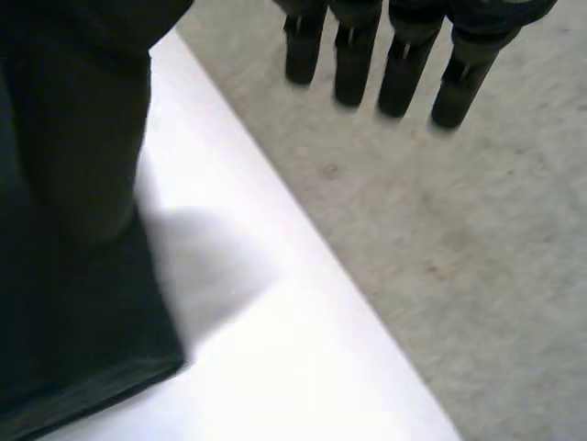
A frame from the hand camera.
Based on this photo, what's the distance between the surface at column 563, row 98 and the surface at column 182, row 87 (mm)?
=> 475 mm.
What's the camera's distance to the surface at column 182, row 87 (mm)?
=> 453 mm.
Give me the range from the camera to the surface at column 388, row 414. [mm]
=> 362 mm.
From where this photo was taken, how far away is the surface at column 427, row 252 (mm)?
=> 515 mm.
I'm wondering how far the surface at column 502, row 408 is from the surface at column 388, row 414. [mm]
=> 255 mm.
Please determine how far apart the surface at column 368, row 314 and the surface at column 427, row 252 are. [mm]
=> 123 mm.
